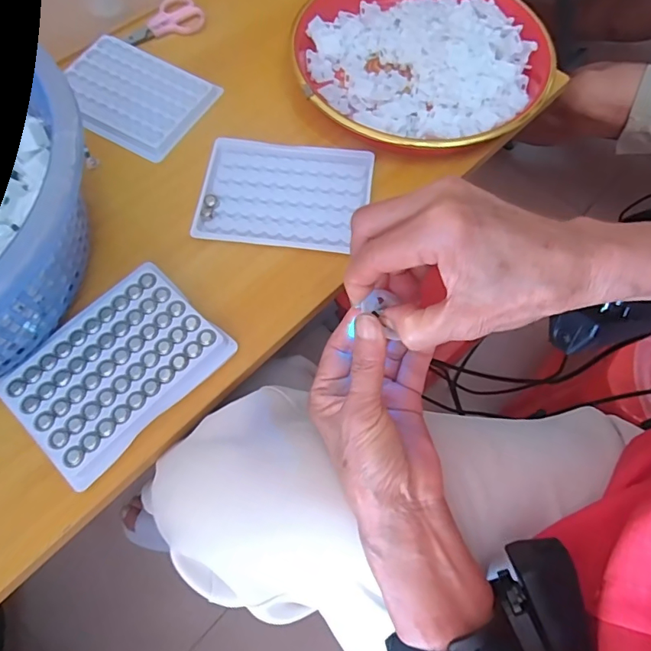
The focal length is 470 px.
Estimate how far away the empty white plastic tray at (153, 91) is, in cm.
40.1
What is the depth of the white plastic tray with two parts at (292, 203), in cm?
36.3
